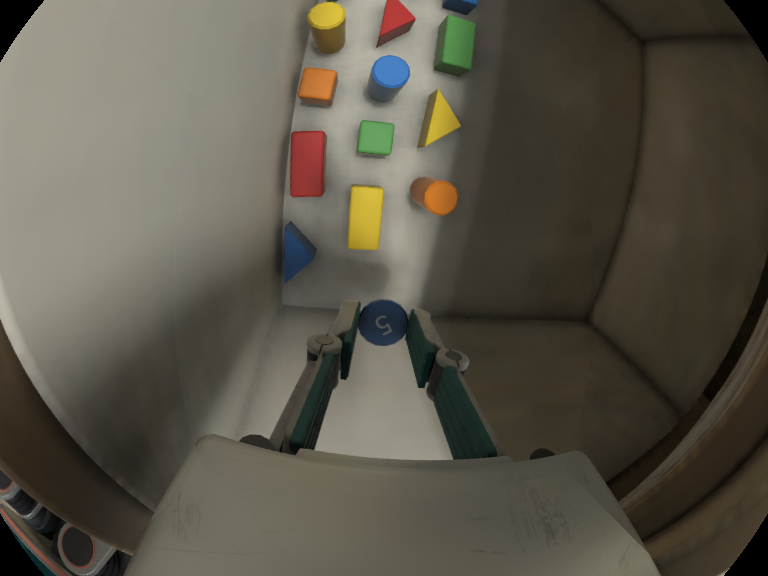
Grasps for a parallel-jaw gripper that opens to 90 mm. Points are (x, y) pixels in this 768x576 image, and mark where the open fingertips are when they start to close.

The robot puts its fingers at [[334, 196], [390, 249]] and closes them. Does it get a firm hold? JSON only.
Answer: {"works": false, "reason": "slips"}

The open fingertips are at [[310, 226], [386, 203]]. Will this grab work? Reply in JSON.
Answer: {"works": false, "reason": "blocked"}

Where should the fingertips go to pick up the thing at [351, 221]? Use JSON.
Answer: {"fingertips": [[337, 213], [390, 215]]}

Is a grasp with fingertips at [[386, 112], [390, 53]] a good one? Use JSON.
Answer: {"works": true}

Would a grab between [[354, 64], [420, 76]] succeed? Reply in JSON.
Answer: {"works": true}

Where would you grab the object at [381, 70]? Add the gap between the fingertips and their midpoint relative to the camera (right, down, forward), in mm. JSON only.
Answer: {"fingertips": [[358, 71], [412, 93]], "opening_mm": 51, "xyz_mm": [1, -176, 182]}

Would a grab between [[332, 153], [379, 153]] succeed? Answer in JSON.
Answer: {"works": false, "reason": "finger_hits_object"}

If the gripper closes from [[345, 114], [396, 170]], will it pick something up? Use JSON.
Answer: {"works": true}

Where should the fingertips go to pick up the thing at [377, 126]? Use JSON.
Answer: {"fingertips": [[346, 137], [400, 143]]}

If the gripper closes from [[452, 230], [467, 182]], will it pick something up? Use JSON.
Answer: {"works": false, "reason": "slips"}

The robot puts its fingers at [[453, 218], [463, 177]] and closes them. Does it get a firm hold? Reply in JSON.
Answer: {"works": false, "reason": "slips"}

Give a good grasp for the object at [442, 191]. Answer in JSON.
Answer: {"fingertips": [[420, 218], [440, 169]]}

